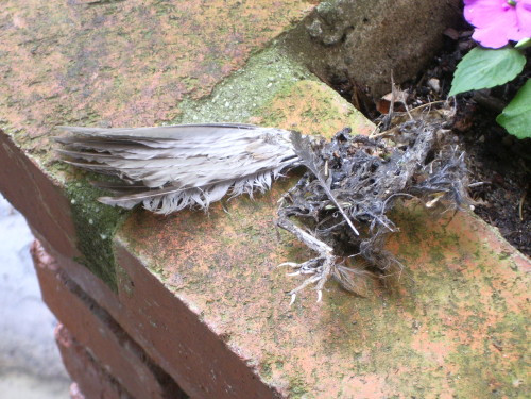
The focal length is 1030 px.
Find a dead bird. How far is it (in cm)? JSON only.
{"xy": [260, 159], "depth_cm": 37.5}
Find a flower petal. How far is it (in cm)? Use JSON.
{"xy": [495, 34], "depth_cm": 40.5}
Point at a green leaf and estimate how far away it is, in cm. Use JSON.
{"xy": [486, 69], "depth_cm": 39.8}
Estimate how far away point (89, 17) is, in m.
0.438
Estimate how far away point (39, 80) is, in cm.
41.7
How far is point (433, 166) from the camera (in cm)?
36.2
